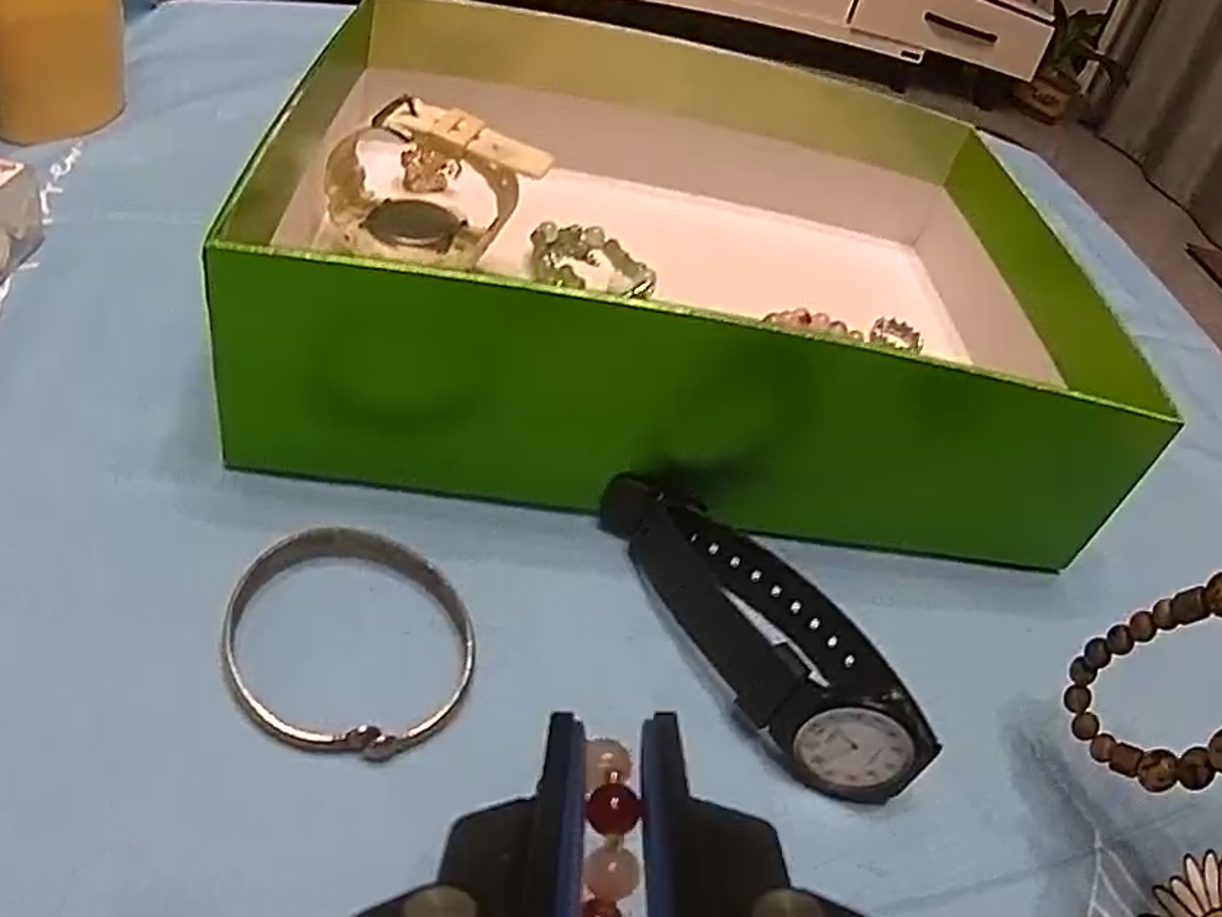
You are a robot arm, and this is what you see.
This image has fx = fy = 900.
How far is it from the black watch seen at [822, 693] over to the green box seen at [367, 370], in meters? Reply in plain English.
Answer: Straight-line distance, the black watch seen at [822, 693] to the green box seen at [367, 370]: 0.132 meters.
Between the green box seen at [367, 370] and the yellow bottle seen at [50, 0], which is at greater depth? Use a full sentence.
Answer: Of the green box seen at [367, 370] and the yellow bottle seen at [50, 0], the camera is farther from the yellow bottle.
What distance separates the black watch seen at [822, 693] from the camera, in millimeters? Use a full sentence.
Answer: The black watch seen at [822, 693] is at a depth of 200 millimeters.
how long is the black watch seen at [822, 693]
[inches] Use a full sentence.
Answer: Taking its longest dimension, the black watch seen at [822, 693] measures about 4.3 inches.
